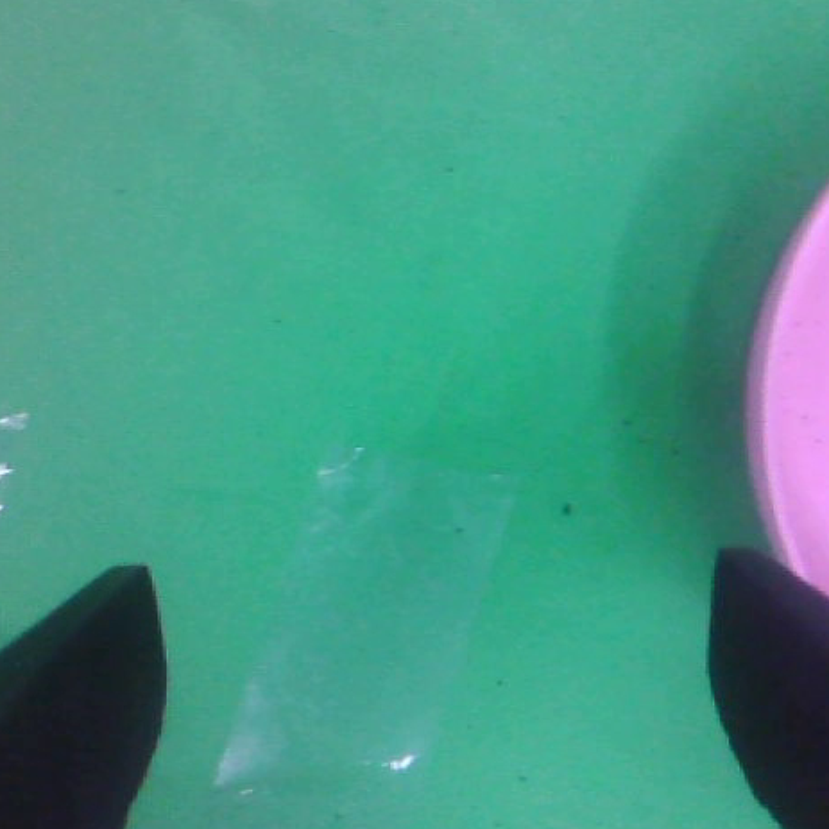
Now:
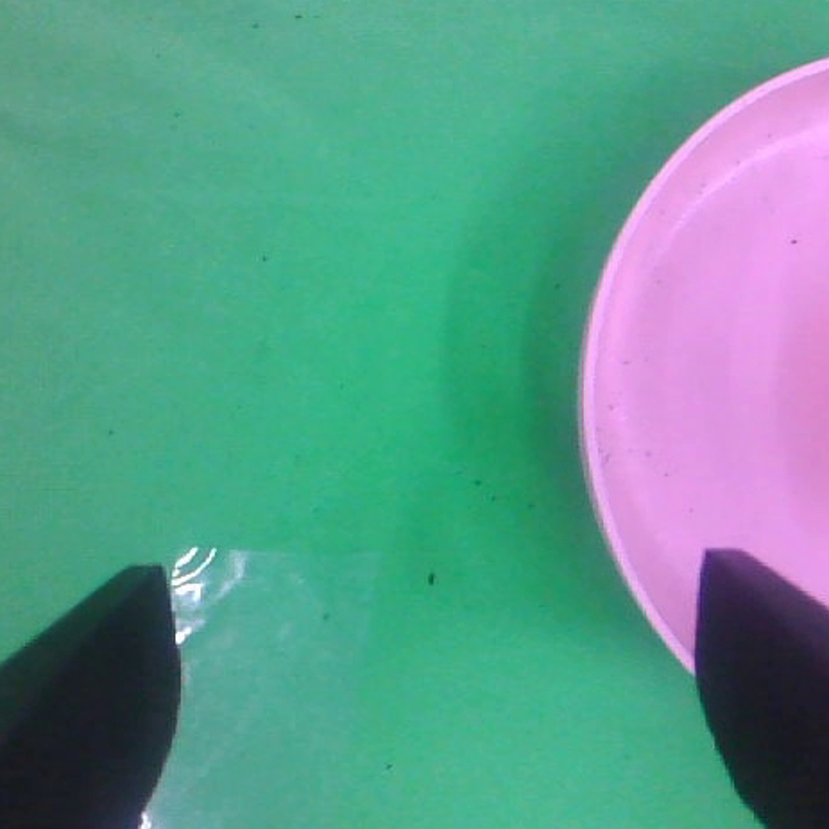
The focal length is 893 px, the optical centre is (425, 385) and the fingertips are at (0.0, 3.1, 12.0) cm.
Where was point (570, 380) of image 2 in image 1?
[735, 334]
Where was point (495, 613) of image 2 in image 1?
[624, 553]
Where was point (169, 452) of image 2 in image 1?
[330, 347]
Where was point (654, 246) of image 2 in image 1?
out of view
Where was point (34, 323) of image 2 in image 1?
[220, 204]
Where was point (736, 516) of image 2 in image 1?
out of view
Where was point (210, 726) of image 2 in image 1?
[333, 617]
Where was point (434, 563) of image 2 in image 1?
[571, 494]
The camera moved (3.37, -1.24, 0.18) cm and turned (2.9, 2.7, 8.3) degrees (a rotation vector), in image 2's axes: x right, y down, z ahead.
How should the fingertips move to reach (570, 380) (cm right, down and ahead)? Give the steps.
Match in image 1: (735, 334)
Lens distortion: small
Without the rotation = (735, 334) rotated by (-2.9, -2.7, -8.3) degrees = (681, 339)
Parallax in x = 681 - 570 = 111 px
Pixels from centre = 681 - 425 = 256 px
Depth = (focal length × move right - pixels from centre × move ahead) / parallax = (893 × 3.37 - 256 × 0.18) / 111 = (3009.41 - 46.08) / 111 = 2963.33 / 111 = 26.7 cm
Right of the camera = (x - centre x) × depth / focal length = (570 - 425) × 26.7 / 893 = 4.3 cm
Down from the camera = (y - centre y) × depth / focal length = (380 - 385) × 26.7 / 893 = -0.1 cm
Offset = (right, down, depth) - fingertips = (4.3, -0.1, 26.7) - (0.0, 3.1, 12.0) = (4.3, -3.2, 14.7) cm
Between the fingers? no
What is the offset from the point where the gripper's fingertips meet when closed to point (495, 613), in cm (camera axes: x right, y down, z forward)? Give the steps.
Match in image 1: (624, 553)
Lens distortion: small
Without the rotation = (624, 553) rotated by (-2.9, -2.7, -8.3) degrees = (607, 571)
Parallax in x = 607 - 495 = 112 px
Pixels from centre = 607 - 425 = 182 px
Depth = (focal length × move right - pixels from centre × move ahead) / parallax = (893 × 3.37 - 182 × 0.18) / 112 = (3009.41 - 32.76) / 112 = 2976.65 / 112 = 26.6 cm
Right of the camera = (x - centre x) × depth / focal length = (495 - 425) × 26.6 / 893 = 2.1 cm
Down from the camera = (y - centre y) × depth / focal length = (613 - 385) × 26.6 / 893 = 6.8 cm
Offset = (right, down, depth) - fingertips = (2.1, 6.8, 26.6) - (0.0, 3.1, 12.0) = (2.1, 3.7, 14.6) cm
Between the fingers? no
